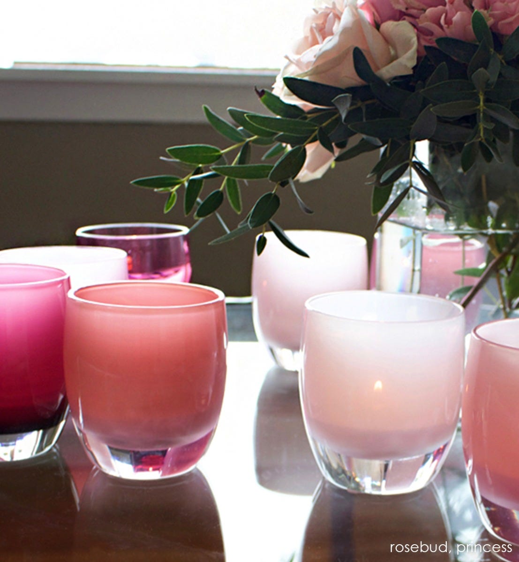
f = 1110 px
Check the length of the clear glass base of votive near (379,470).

0.059 meters

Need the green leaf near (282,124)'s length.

0.038 meters

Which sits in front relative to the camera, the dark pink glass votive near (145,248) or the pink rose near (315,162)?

the pink rose

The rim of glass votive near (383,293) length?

0.085 meters

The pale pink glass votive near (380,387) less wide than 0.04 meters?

nope

